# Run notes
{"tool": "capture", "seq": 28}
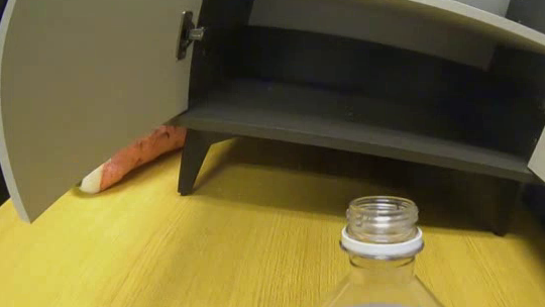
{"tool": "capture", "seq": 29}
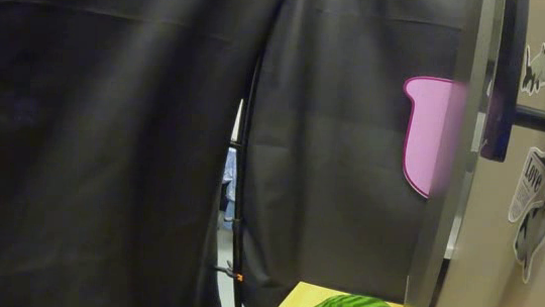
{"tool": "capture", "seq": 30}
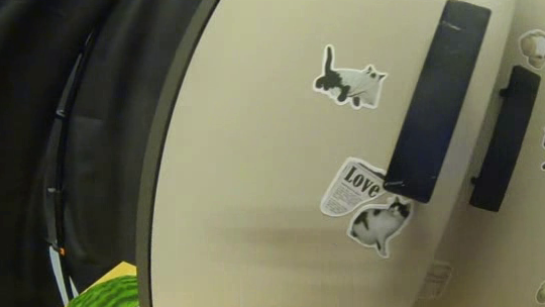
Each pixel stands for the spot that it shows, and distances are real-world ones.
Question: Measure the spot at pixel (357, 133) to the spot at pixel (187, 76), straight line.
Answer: 157 mm.

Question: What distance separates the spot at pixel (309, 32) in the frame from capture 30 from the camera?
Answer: 234 mm.

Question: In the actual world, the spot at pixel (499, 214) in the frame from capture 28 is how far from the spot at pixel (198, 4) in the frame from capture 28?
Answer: 471 mm.

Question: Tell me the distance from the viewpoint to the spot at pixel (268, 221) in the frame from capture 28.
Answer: 365 mm.

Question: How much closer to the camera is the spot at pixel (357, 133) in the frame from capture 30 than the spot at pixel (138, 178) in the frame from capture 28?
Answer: 223 mm.

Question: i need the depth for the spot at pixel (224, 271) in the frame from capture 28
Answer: 291 mm.

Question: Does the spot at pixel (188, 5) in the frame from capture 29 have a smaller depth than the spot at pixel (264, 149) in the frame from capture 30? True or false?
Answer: False.

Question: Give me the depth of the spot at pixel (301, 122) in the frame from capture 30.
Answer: 237 mm.

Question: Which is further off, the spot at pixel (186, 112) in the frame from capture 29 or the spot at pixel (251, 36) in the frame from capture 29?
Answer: The spot at pixel (251, 36) in the frame from capture 29.

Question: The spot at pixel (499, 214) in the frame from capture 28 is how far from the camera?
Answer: 343 mm.

